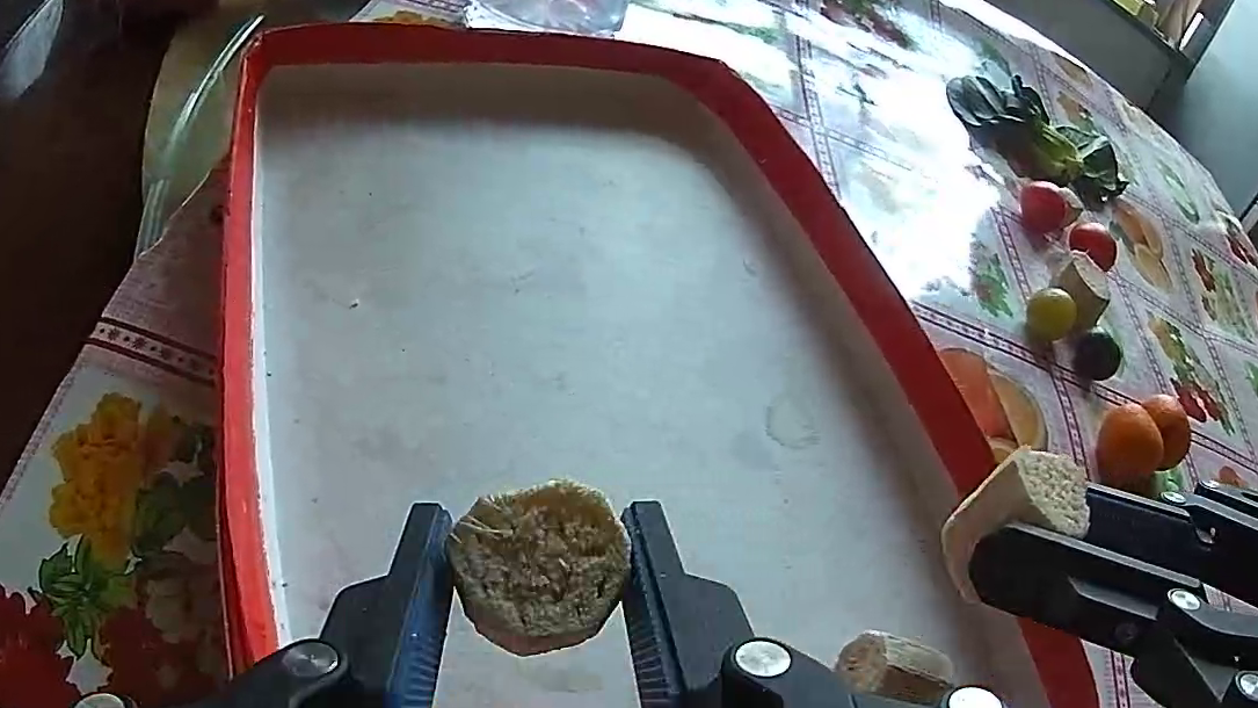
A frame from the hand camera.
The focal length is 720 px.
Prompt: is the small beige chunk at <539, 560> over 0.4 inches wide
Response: Yes

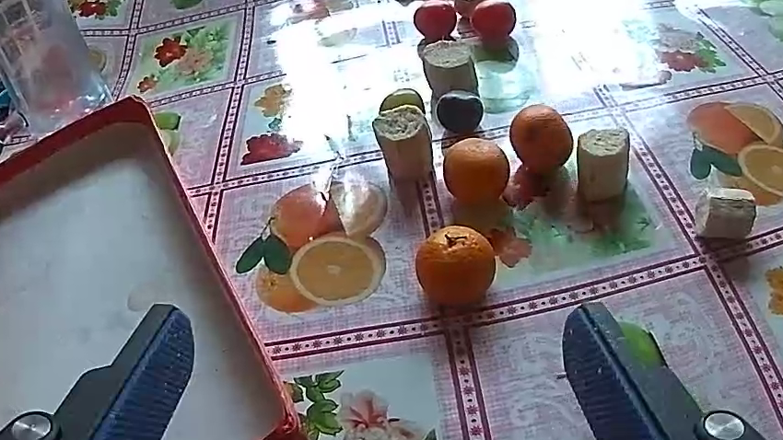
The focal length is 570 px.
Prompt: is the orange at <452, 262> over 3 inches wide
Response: No

